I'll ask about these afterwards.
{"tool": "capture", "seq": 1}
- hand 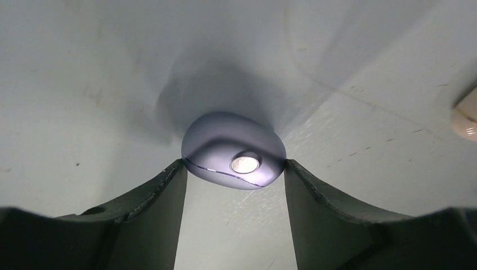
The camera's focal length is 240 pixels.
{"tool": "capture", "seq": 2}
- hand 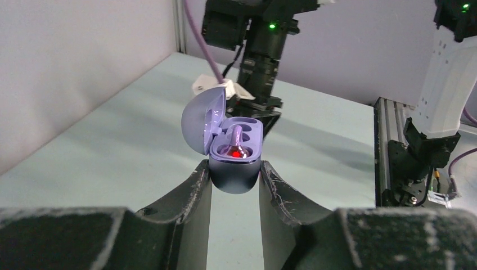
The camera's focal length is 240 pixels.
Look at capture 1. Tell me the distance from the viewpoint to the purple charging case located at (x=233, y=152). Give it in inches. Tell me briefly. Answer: About 5.3 inches.
